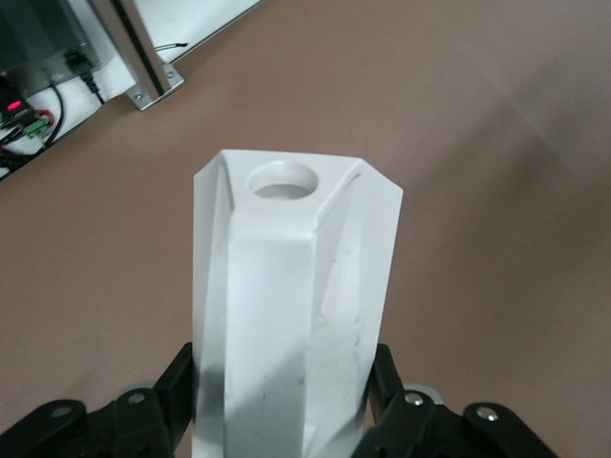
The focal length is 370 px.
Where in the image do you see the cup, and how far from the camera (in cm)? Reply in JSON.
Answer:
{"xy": [286, 277], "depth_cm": 9.6}

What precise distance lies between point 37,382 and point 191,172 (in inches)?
13.66

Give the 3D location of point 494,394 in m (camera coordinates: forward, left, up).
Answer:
(0.548, -0.277, -0.241)

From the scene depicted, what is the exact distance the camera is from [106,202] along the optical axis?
0.530 meters

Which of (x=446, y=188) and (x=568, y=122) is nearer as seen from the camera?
(x=446, y=188)

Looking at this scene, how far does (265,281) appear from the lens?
96mm

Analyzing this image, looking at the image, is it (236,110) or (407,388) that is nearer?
(407,388)

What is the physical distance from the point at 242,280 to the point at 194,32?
2.015 feet

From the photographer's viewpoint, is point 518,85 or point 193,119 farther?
point 518,85

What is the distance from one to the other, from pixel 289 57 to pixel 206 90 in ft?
0.473

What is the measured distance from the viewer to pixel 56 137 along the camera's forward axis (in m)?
0.537

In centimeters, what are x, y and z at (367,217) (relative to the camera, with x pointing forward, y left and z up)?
(11.7, -1.8, 0.5)

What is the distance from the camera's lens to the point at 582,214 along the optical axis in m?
0.609

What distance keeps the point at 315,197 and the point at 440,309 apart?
0.513 metres

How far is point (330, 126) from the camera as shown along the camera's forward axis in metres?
0.587

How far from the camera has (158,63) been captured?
50.9 cm

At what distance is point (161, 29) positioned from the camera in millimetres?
580

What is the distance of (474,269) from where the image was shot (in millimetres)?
575
